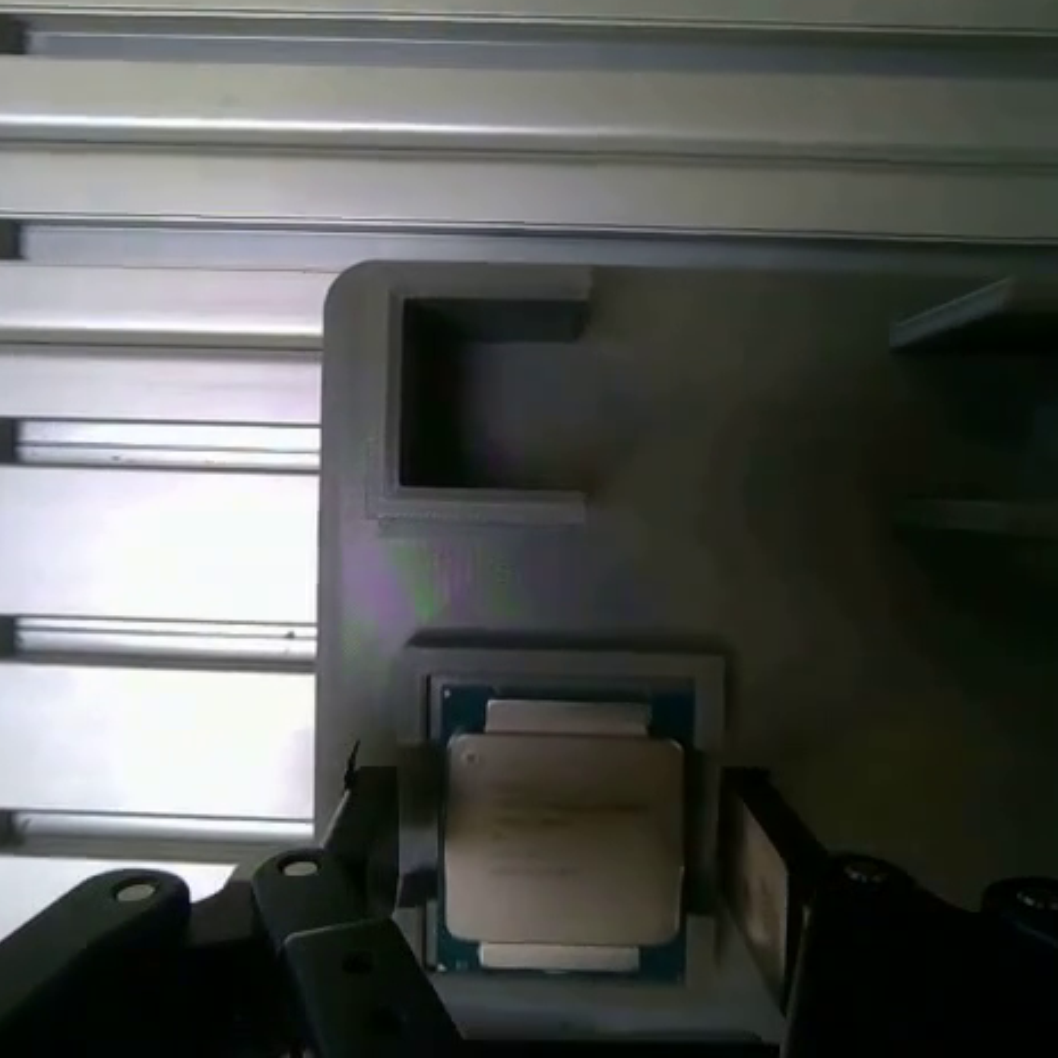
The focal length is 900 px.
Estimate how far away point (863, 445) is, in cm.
16.8
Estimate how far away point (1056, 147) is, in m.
0.17
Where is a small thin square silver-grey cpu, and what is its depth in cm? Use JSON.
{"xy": [562, 828], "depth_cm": 15.7}
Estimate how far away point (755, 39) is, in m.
0.17
